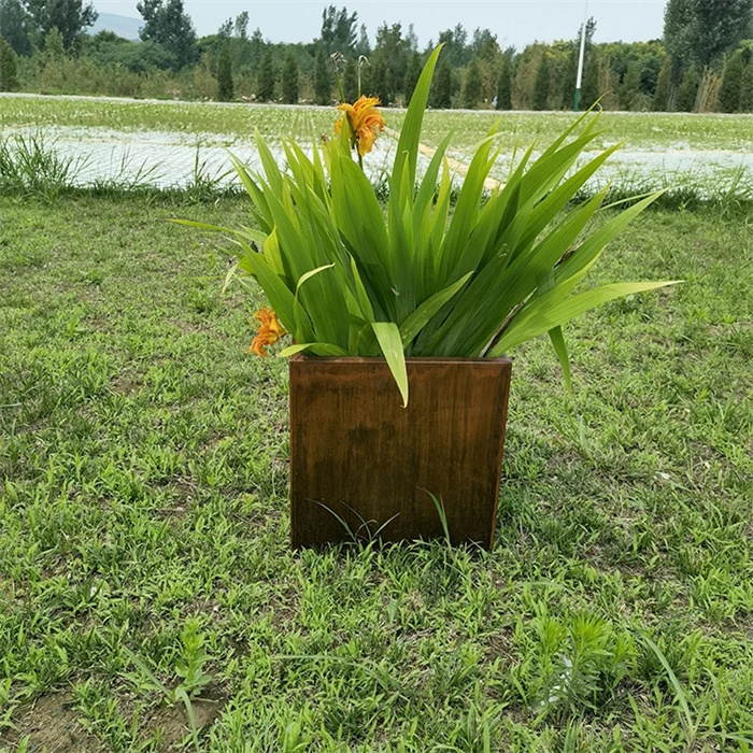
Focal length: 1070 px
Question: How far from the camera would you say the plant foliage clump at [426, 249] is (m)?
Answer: 2.19 m

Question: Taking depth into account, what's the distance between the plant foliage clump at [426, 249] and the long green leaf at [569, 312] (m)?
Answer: 0.32 m

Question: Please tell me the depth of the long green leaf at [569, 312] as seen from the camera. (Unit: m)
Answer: 2.15 m

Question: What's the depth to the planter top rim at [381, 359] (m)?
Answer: 2.15 m

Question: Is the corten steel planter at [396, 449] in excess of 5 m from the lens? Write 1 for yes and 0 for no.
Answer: 0

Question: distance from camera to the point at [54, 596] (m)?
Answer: 2.16 m

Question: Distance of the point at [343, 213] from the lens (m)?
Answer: 2.13 m

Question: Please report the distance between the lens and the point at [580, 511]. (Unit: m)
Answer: 2.47 m

